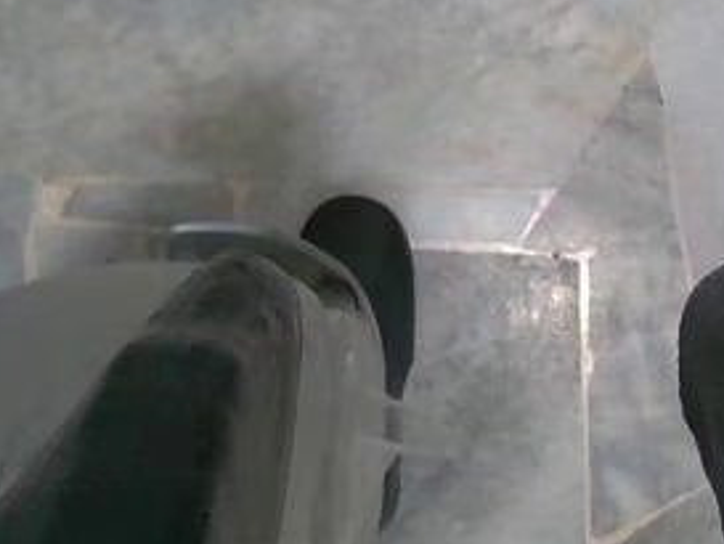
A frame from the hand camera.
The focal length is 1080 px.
depth of the spot at (125, 70) (mm): 637
the spot at (510, 128) to the spot at (415, 343) straight line (mm): 137
camera proximity the spot at (425, 473) vs the spot at (149, 463): spot at (149, 463)
the spot at (415, 343) behind the spot at (157, 436) (depth) (mm): 561
the spot at (653, 17) distance from lens (mm): 615
the spot at (510, 128) distance from lens (mm): 624
